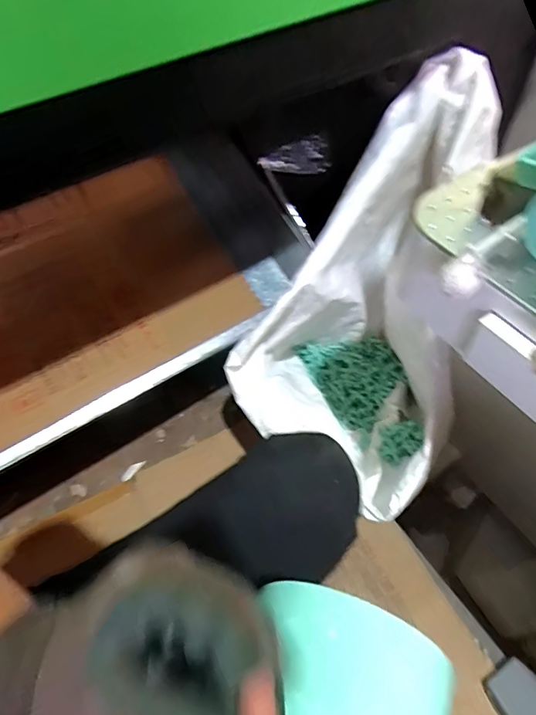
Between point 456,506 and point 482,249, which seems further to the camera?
point 456,506

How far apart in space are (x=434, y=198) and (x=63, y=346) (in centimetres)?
78.9

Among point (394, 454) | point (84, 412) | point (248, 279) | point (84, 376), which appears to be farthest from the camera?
point (248, 279)

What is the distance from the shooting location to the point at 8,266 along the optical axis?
938mm

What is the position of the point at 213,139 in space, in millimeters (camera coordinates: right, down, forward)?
(-88, -352, 717)

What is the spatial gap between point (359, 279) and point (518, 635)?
73.9cm

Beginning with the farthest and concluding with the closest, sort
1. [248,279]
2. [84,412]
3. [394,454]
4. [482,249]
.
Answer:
[248,279] > [394,454] > [84,412] > [482,249]

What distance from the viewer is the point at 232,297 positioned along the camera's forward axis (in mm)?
1044

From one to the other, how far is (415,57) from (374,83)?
79 millimetres

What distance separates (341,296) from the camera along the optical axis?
2.684ft

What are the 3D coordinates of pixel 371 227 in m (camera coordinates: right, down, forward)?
(0.204, -0.257, 0.881)

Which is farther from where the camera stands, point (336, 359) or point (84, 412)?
point (336, 359)

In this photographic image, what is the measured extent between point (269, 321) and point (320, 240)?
0.162 metres

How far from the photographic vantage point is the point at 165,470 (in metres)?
0.963

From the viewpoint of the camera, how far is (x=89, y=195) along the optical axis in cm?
92.0

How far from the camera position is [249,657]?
6.75 inches

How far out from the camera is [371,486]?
0.752 m

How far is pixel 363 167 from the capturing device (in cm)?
79.9

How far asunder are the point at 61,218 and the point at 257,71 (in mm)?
577

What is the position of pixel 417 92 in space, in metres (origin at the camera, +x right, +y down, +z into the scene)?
(0.275, -0.489, 0.820)

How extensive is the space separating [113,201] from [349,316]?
55.9cm

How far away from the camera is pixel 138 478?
94.9 centimetres

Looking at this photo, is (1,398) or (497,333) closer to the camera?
(497,333)
